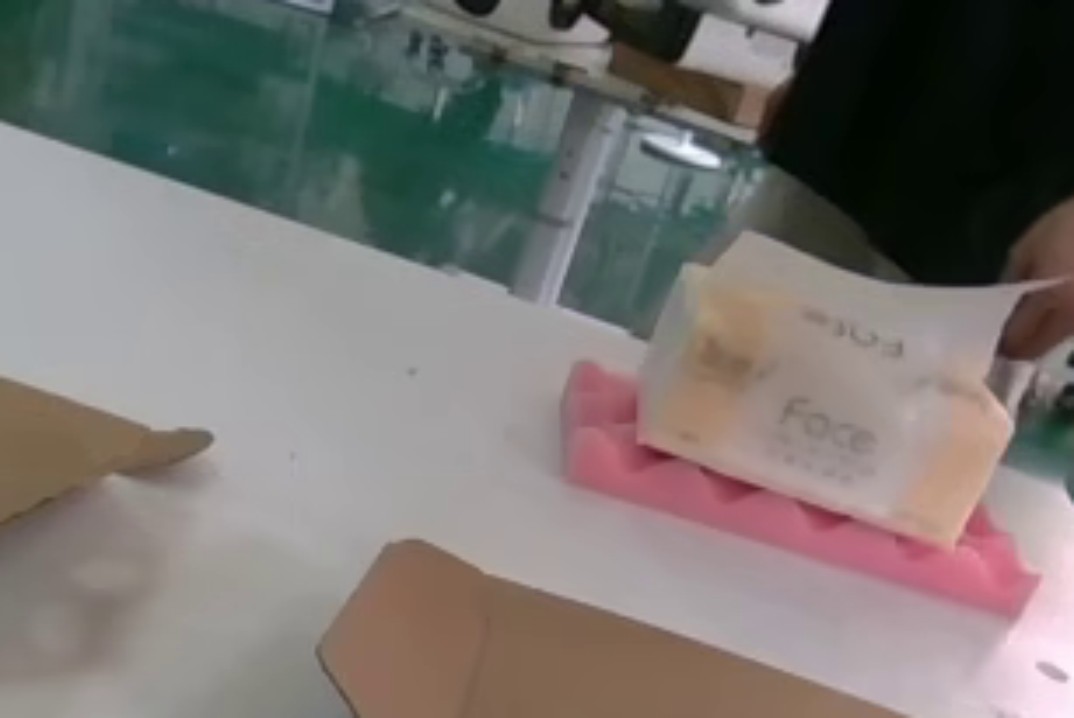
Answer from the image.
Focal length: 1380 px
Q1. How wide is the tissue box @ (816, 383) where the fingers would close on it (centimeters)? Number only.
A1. 10.2

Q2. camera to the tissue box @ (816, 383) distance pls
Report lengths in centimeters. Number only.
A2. 62.1

